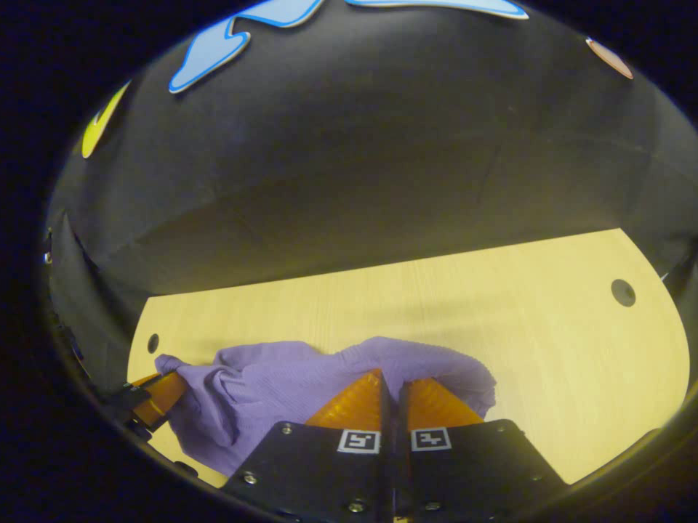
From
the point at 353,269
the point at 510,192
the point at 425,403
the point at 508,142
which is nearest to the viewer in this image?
the point at 425,403

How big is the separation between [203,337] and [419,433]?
1.443ft

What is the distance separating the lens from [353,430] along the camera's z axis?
0.214 ft

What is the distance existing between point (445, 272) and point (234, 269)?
1.182 ft

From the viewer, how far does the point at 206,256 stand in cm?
36.8

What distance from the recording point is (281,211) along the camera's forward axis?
11.38 inches

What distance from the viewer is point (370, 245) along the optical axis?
33.2 centimetres

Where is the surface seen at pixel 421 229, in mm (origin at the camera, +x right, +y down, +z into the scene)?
(97, -51, 302)

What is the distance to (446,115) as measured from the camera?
175 mm

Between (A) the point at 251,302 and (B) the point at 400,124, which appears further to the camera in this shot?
(A) the point at 251,302

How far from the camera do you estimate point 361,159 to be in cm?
22.7

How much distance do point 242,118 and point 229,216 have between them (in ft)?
0.52

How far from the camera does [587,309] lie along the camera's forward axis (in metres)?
0.18

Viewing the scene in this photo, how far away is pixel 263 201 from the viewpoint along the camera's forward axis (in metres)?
0.28

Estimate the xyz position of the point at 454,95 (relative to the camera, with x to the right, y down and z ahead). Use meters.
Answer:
(0.090, -0.186, 0.153)

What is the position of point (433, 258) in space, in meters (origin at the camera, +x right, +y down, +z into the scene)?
(0.129, -0.005, 0.340)

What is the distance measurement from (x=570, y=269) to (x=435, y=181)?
26.8cm

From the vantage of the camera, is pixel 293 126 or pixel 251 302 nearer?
pixel 293 126

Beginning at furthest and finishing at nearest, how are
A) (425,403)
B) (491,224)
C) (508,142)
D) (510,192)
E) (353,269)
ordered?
1. (353,269)
2. (491,224)
3. (510,192)
4. (508,142)
5. (425,403)

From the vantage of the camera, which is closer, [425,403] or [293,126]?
[425,403]

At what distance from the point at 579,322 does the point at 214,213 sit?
528 mm

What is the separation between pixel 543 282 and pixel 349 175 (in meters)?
0.31

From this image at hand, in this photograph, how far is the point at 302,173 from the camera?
0.803 ft
